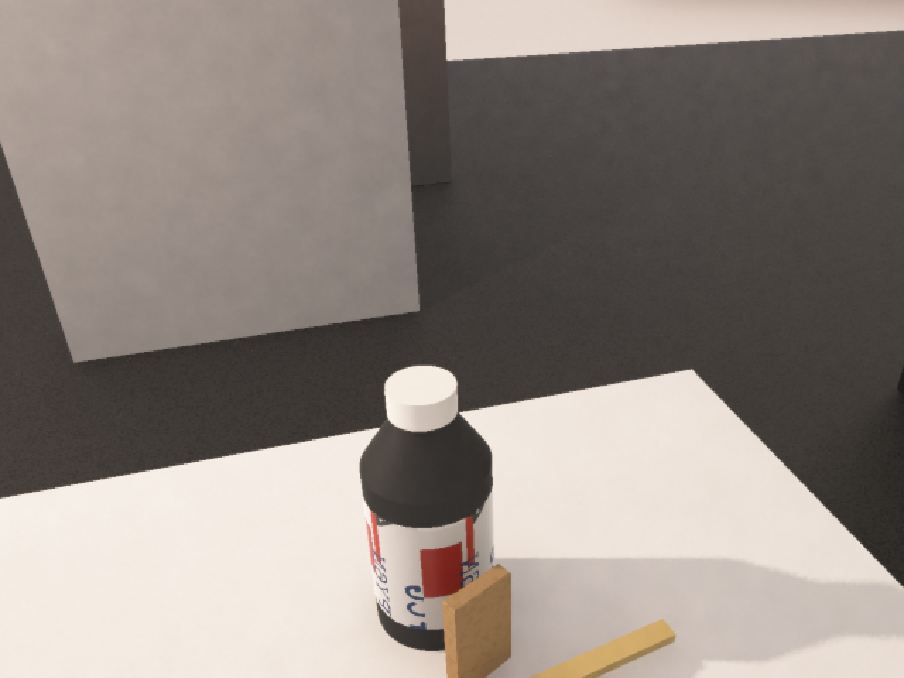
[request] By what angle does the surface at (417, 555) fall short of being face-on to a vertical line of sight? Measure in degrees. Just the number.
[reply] 90
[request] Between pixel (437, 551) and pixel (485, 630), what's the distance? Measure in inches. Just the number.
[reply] 1.6
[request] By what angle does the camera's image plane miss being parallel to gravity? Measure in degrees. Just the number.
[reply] 30
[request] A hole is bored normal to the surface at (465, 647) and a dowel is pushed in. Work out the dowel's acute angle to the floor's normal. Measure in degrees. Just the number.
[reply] 90
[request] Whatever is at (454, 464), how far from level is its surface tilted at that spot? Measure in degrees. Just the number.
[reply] 58
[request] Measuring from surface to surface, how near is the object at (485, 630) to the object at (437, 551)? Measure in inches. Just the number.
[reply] 0.5
